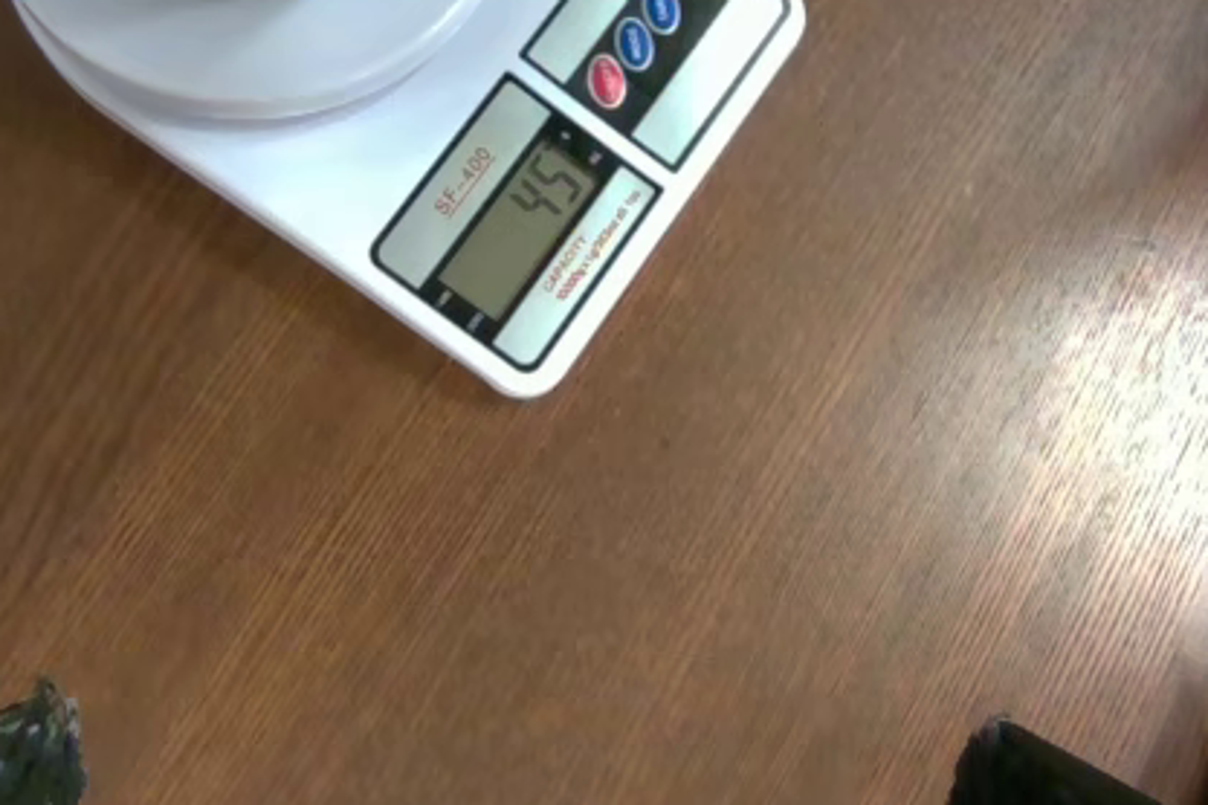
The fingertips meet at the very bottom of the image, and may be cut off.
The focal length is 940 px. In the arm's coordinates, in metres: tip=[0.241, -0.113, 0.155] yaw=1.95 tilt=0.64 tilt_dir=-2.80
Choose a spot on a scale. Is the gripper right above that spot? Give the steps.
Scale: at (462, 108)
Going straight down, the gripper lands at: (510, 661)
Offset right in the image ≈ -0.017 m
Offset up in the image ≈ 0.153 m
Image right, in the arm's axes = (cos(yaw), sin(yaw)) = (cos(1.95), sin(1.95)) = (-0.370, 0.929)
Image up, in the arm's axes = (-sin(yaw), cos(yaw)) = (-0.929, -0.370)
Move = offset right * image right + offset up * image up = -0.017 * (-0.370, 0.929) + 0.153 * (-0.929, -0.370) = (-0.136, -0.072) m
Target = tip + move = (0.241, -0.113) + (-0.136, -0.072) = (0.105, -0.185) m
Length of the move = sqrt((-0.136)^2 + (-0.072)^2) = 0.154 m
Lined up (within 0.02 m)? 0.154 >= 0.02, so no
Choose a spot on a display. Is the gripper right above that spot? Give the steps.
Display: at (493, 262)
Going straight down, the gripper lands at: (510, 661)
Offset right in the image ≈ -0.007 m
Offset up in the image ≈ 0.109 m
Image right, in the arm's axes = (cos(yaw), sin(yaw)) = (cos(1.95), sin(1.95)) = (-0.370, 0.929)
Image up, in the arm's axes = (-sin(yaw), cos(yaw)) = (-0.929, -0.370)
Move = offset right * image right + offset up * image up = -0.007 * (-0.370, 0.929) + 0.109 * (-0.929, -0.370) = (-0.099, -0.047) m
Target = tip + move = (0.241, -0.113) + (-0.099, -0.047) = (0.142, -0.160) m
Length of the move = sqrt((-0.099)^2 + (-0.047)^2) = 0.110 m
Lined up (within 0.02 m)? 0.110 >= 0.02, so no
